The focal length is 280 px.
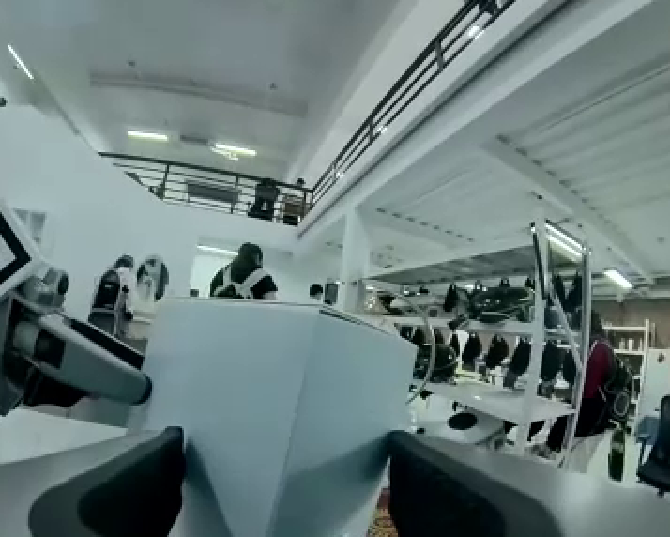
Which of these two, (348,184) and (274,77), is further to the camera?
(274,77)

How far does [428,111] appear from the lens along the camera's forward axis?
78.64 inches

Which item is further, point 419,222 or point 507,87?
point 419,222

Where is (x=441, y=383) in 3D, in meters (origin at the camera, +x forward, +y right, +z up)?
(1.723, 0.709, -0.727)

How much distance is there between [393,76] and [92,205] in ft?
15.720

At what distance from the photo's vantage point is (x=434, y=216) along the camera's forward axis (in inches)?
150.86

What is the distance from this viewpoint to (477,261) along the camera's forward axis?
1.799 metres

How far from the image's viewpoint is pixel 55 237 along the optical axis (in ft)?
8.227

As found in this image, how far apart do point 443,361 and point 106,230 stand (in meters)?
3.927

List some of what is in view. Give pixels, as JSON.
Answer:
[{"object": "box", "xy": [280, 449]}]

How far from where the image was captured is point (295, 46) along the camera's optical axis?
14.832 ft

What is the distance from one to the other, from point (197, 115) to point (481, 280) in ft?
24.030

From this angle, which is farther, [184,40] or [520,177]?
[184,40]

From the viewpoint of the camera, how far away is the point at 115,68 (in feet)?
14.449

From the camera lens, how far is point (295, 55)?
474.0 cm

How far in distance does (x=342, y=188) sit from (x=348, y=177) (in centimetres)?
19.2

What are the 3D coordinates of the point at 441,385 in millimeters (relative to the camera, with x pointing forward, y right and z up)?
(1672, 689, -718)

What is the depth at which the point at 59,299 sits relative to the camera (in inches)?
6.75
